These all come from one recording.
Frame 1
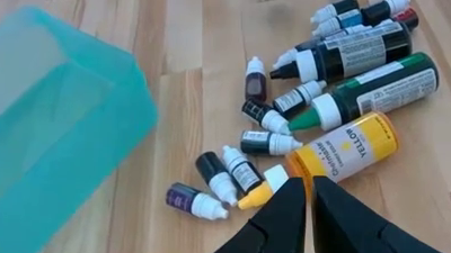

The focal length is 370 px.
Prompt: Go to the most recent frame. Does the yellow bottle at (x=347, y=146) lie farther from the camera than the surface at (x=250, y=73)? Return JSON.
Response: {"result": false}

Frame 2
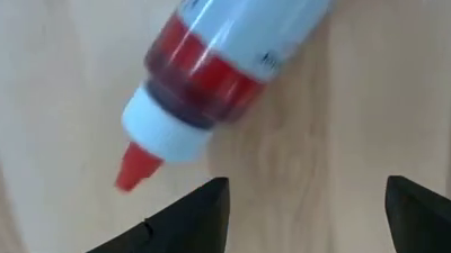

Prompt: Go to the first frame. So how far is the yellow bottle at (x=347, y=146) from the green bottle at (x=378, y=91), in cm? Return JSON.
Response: {"result_cm": 5.4}

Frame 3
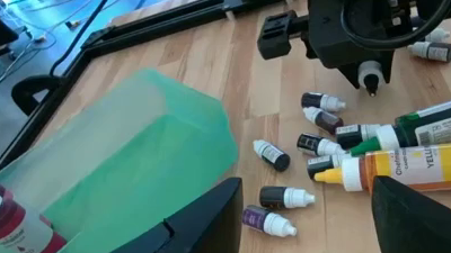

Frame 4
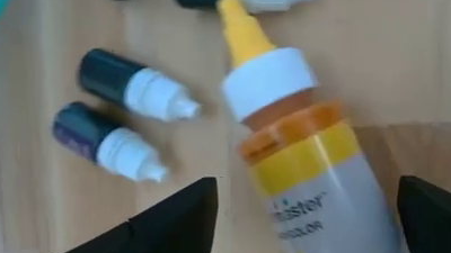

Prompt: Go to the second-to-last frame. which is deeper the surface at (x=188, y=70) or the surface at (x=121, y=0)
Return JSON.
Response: {"result": "surface at (x=121, y=0)"}

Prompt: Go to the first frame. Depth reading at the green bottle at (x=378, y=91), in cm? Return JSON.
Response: {"result_cm": 26.0}

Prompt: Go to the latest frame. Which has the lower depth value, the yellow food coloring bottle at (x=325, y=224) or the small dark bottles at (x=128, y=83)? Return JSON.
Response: {"result": "yellow food coloring bottle"}

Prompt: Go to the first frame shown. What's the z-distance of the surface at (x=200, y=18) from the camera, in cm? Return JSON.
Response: {"result_cm": 41.6}

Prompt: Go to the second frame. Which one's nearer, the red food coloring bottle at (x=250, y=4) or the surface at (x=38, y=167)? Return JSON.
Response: {"result": "red food coloring bottle at (x=250, y=4)"}

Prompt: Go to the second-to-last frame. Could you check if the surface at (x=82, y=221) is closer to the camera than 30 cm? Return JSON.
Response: {"result": false}

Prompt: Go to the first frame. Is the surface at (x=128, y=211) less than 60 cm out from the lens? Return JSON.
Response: {"result": true}

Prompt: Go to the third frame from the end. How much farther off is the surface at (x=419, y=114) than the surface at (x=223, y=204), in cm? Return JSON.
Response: {"result_cm": 2.6}

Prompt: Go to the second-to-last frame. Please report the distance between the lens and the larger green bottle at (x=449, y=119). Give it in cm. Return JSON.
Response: {"result_cm": 27.0}

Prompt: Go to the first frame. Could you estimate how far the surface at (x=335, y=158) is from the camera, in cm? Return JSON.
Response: {"result_cm": 24.0}

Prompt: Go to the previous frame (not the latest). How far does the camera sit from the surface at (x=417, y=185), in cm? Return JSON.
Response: {"result_cm": 25.5}

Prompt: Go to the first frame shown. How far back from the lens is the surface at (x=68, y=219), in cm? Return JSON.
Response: {"result_cm": 31.4}

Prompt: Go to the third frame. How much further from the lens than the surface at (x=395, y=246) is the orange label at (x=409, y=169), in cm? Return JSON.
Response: {"result_cm": 17.0}

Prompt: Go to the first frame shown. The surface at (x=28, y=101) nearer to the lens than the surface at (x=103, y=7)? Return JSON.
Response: {"result": true}

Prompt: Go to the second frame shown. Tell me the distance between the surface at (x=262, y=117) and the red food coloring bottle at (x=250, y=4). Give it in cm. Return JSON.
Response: {"result_cm": 5.1}

